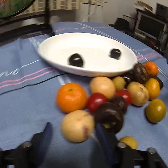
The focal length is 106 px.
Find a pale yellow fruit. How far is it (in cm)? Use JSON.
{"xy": [78, 126], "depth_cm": 11.3}
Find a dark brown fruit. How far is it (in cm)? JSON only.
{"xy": [109, 119], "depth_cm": 11.0}
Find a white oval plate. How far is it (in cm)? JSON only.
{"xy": [56, 46], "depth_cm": 28.2}
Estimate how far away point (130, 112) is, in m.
0.155
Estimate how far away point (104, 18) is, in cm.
107.1
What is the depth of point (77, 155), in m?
0.110
